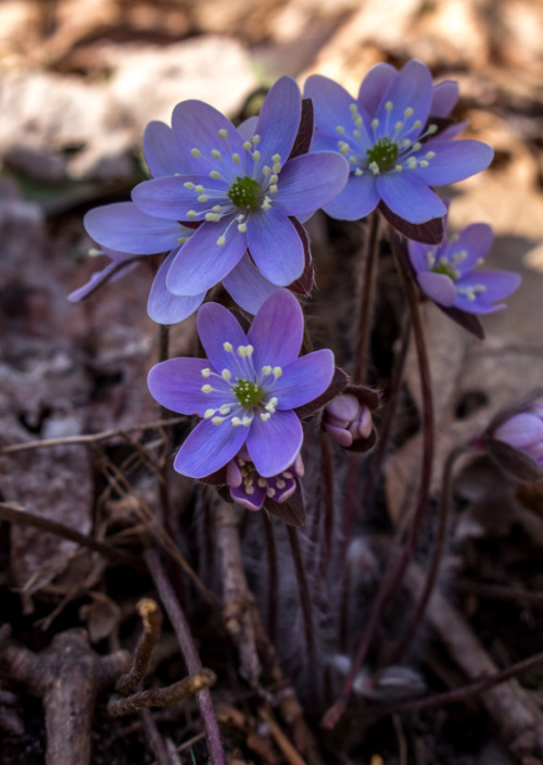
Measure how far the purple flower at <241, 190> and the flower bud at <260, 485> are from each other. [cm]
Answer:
They're about 3.7 cm apart.
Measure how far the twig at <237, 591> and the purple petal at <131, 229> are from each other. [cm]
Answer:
They're about 5.4 cm apart.
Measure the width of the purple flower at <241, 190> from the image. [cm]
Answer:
Something like 2.9 cm.
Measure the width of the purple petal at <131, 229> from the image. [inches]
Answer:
Close to 0.2 in.
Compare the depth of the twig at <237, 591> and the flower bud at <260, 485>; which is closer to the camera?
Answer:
The flower bud is closer.
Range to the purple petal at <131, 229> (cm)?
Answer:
13.3 cm from the camera.
